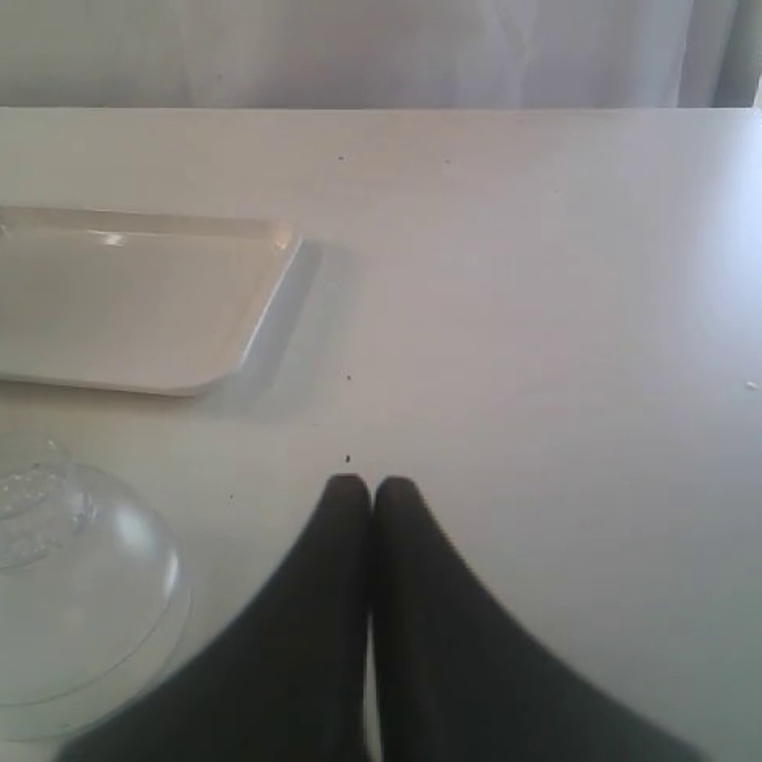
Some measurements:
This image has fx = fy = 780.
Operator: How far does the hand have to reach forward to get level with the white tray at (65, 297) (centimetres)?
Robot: 34.1 centimetres
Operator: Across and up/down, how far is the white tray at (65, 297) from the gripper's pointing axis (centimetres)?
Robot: left: 17.0 centimetres / down: 6.0 centimetres
